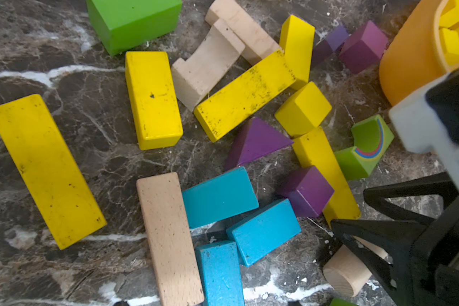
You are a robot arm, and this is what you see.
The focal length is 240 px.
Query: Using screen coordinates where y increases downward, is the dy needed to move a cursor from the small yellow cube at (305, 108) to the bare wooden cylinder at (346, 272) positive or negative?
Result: positive
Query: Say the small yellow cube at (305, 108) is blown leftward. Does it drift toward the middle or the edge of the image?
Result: the middle
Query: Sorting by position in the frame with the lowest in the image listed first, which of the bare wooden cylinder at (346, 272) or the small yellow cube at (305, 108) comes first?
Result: the bare wooden cylinder
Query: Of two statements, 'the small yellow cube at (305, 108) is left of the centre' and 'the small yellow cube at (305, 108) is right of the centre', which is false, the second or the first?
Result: the first
